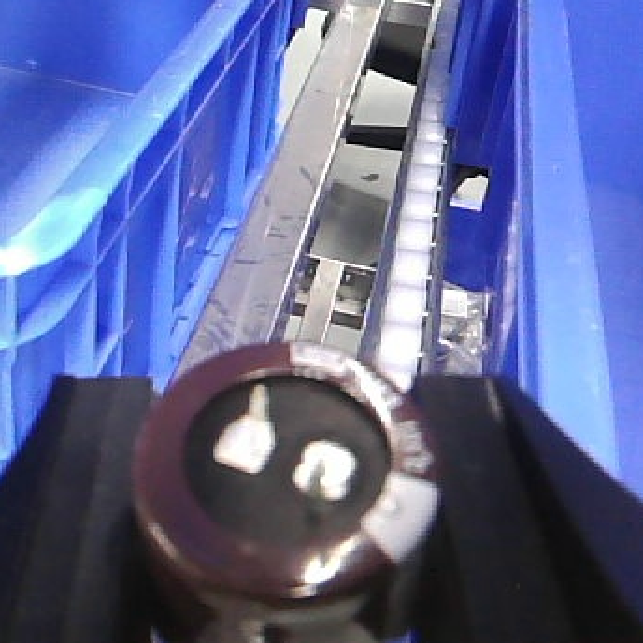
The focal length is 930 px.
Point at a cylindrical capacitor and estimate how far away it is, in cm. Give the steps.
Pixel: (286, 492)
Endpoints: (137, 507), (436, 507)
Span in pixels = 436 - 137 = 299 px
Actual span ≈ 2.7 cm
Depth = focal length · actual span / span in pixels = 930 · 2.7 / 299 = 8.4 cm
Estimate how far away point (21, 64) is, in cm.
68.0
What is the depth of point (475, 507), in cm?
9.0
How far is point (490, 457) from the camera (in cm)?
9.8
